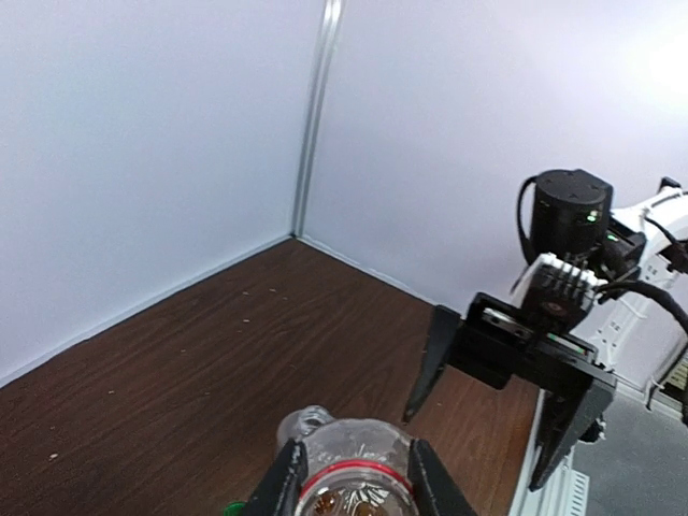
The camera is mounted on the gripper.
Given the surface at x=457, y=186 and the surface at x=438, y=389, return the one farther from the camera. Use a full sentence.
Between the surface at x=457, y=186 and the surface at x=438, y=389, the object deeper in the scene is the surface at x=457, y=186.
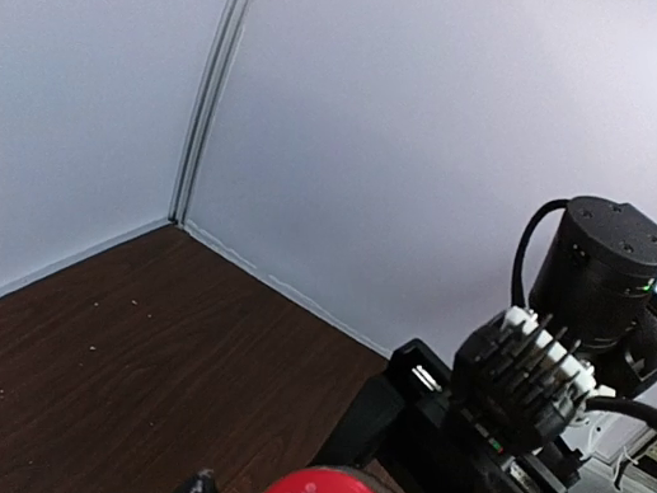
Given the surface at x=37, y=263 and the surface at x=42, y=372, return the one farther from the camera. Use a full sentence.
Between the surface at x=37, y=263 and the surface at x=42, y=372, the object deeper in the scene is the surface at x=37, y=263.
